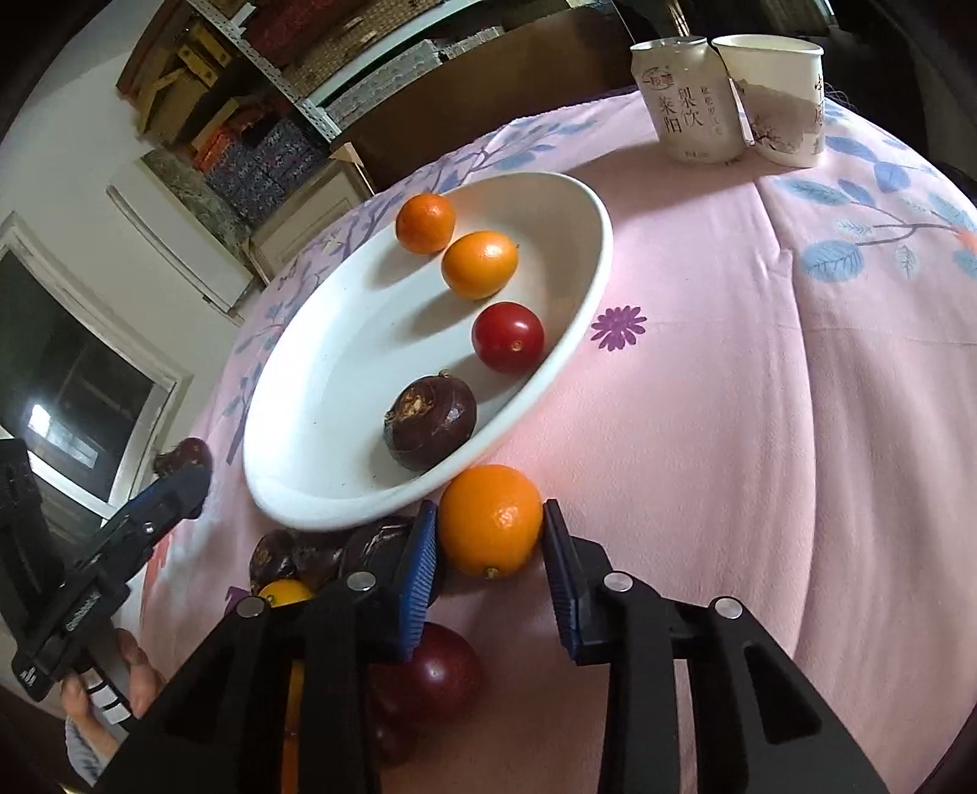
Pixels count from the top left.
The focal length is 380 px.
Any idea how far the red fruit at 507,331 is from the small orange at 490,513 in centimeters? 6.8
Please tell me the depth of the small orange at 490,513 as seen from the camera. (Unit: centimeters) 10.4
I need the width of the red fruit at 507,331. (Unit: centimeters) 2.8
Set the gripper width for the small orange at 490,513: how wide is it in centimeters? 3.1
Tell me: the large orange at 425,222 or the red fruit at 507,331, which is nearer the camera? red fruit
